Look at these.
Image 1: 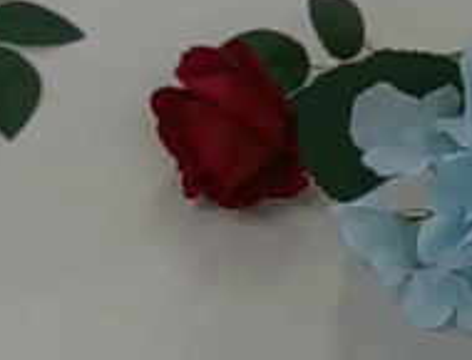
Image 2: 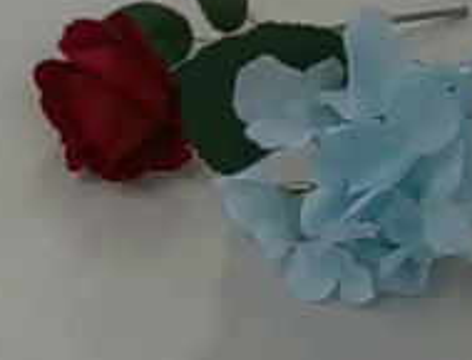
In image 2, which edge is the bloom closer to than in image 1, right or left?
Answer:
left
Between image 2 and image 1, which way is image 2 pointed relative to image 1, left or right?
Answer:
right
